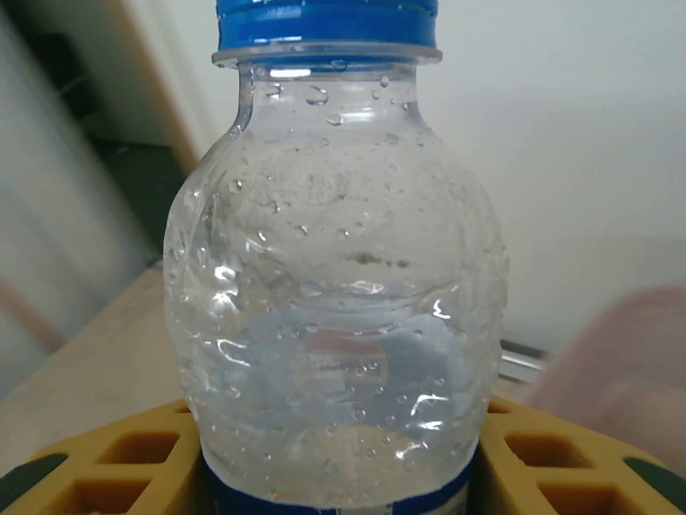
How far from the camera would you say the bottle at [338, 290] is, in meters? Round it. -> About 0.06 meters from the camera.
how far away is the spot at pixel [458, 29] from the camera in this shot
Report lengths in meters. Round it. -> 0.40 meters.
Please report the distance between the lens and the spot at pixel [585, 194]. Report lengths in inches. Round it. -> It's roughly 18 inches from the lens.
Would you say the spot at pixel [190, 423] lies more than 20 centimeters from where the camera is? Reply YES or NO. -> NO.
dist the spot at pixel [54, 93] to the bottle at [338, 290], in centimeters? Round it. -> Just about 89 centimeters.
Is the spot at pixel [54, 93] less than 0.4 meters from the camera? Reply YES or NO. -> NO.
